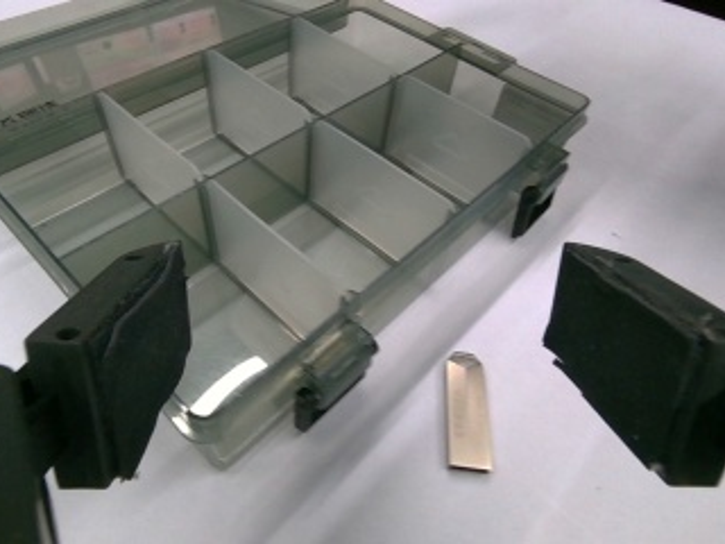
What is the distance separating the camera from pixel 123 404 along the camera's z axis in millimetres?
72

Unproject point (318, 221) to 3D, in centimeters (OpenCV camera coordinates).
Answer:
(-1.8, -2.1, 20.1)

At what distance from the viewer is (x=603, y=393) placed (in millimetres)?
88

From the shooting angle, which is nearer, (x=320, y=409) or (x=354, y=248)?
(x=320, y=409)

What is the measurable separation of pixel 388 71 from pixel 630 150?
0.474 ft

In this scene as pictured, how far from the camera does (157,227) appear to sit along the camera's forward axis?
0.492ft

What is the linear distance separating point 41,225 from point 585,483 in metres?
0.211

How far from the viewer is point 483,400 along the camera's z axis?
15.9 centimetres

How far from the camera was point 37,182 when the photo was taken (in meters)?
0.181

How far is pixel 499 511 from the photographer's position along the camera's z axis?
142mm

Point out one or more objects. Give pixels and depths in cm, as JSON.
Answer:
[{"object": "strip", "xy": [470, 413], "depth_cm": 15.6}]

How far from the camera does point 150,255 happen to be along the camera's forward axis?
91 mm

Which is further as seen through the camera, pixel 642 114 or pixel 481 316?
pixel 642 114

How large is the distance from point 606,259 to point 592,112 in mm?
227

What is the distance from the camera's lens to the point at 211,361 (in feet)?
0.519

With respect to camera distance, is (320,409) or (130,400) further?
(320,409)

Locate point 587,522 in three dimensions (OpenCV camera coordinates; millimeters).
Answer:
(64, 72, 143)

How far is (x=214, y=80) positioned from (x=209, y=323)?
0.107m
